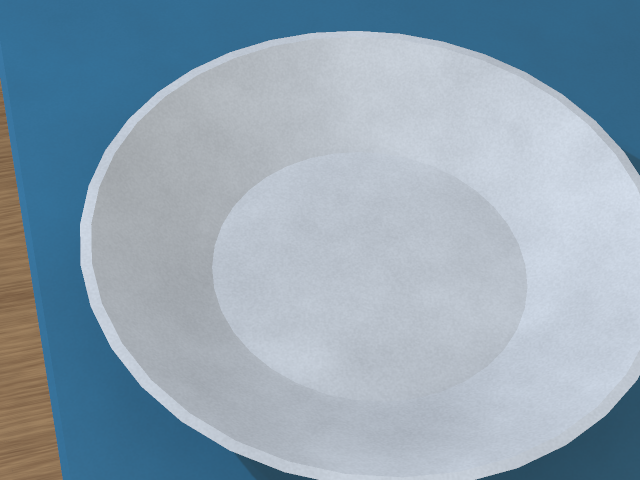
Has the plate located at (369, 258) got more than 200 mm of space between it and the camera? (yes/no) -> Yes.
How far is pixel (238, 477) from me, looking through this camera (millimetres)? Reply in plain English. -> 299 mm.
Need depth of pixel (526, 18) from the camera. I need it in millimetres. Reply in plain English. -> 422 mm or so.
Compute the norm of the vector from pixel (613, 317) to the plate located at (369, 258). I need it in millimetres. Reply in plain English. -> They're about 71 mm apart.
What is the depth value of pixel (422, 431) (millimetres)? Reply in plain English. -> Pixel (422, 431) sits about 298 mm away.
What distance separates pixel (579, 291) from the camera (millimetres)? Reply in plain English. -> About 329 mm.
